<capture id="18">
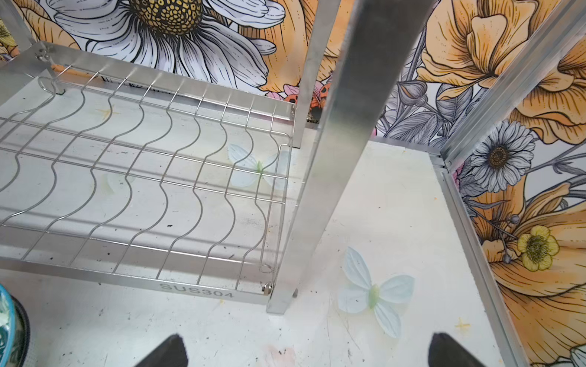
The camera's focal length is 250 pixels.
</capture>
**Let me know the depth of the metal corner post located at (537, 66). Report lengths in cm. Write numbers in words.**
thirty-nine centimetres

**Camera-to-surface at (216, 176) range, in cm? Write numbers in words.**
thirty-seven centimetres

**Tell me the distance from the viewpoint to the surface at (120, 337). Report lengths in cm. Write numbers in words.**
twenty-four centimetres

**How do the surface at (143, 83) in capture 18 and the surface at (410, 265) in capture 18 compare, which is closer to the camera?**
the surface at (410, 265) in capture 18

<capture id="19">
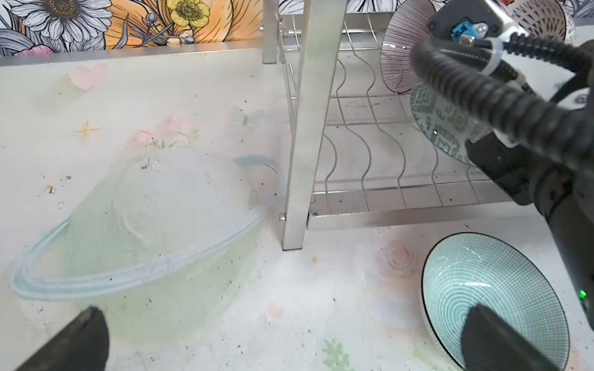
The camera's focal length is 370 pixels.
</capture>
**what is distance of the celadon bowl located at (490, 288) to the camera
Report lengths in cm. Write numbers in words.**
thirty-six centimetres

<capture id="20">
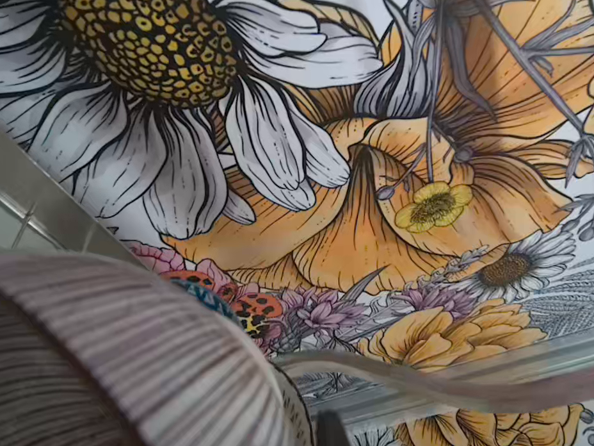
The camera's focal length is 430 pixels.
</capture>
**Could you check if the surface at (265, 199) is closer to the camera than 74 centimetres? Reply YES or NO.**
YES

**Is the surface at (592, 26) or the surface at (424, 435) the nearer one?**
the surface at (592, 26)

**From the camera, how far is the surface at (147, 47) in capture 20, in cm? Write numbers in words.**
twenty-four centimetres

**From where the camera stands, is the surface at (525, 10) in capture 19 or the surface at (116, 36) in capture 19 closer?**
the surface at (525, 10) in capture 19

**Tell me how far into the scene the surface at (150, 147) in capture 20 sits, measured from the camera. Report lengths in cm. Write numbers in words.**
twenty-nine centimetres

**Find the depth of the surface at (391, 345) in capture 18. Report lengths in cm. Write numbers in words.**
twenty-seven centimetres

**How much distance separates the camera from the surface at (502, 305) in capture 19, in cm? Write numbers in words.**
thirty-six centimetres

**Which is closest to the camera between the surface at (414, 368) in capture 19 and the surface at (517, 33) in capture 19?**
the surface at (517, 33) in capture 19

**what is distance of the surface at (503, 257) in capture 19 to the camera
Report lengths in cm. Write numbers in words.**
thirty-five centimetres

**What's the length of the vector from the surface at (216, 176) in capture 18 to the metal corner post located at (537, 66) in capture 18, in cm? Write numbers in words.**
fifty-three centimetres

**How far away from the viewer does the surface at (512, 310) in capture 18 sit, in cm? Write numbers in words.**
thirty-seven centimetres

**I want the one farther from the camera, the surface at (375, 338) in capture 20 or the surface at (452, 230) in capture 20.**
the surface at (375, 338) in capture 20

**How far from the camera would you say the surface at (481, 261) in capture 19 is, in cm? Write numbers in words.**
thirty-six centimetres

